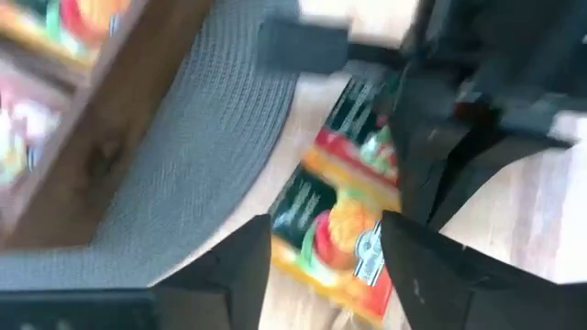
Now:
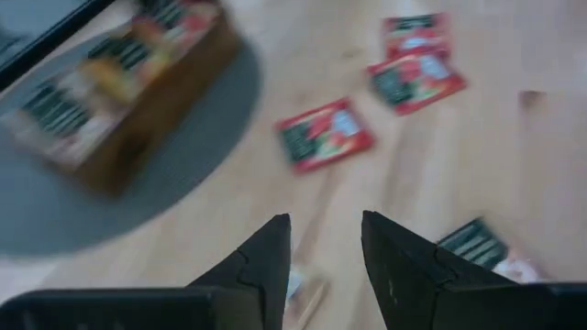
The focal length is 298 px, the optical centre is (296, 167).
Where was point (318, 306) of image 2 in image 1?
out of view
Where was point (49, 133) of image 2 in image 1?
out of view
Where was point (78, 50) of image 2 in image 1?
out of view
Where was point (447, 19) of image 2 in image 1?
out of view
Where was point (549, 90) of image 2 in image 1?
out of view
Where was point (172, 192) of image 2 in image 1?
[191, 231]
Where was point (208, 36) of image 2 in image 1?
out of view
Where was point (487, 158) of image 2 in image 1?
out of view
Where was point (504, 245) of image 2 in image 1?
out of view
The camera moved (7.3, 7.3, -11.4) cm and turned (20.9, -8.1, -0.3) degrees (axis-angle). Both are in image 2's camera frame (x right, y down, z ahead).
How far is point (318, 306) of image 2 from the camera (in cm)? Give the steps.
In image 1: out of view, so can't triangulate
Depth ≈ 19.2 cm
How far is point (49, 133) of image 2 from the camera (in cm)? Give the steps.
In image 1: out of view, so can't triangulate
Depth ≈ 25.5 cm
